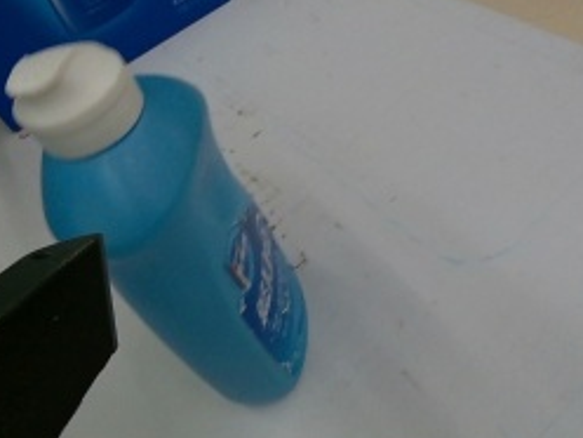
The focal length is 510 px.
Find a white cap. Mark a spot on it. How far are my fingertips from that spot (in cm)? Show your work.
Where the fingertips would meet: at (354, 250), depth ~ 11.2 cm
White cap: at (74, 90), depth ~ 13.5 cm
Ahead = object depth - fingertip depth = 13.5 - 11.2 = 2.3 cm
Right of the fingertips ~ -7.3 cm
Down from the fingertips ~ -4.1 cm
Total distance = sqrt(ahead**2 + right**2 + down**2) = sqrt(2.3**2 + (-7.3)**2 + (-4.1)**2) = 8.7 cm
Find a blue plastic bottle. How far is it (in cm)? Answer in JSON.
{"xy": [139, 184], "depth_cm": 15.3}
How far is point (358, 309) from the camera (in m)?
0.29
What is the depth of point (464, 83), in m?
0.38
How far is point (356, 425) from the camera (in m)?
0.25
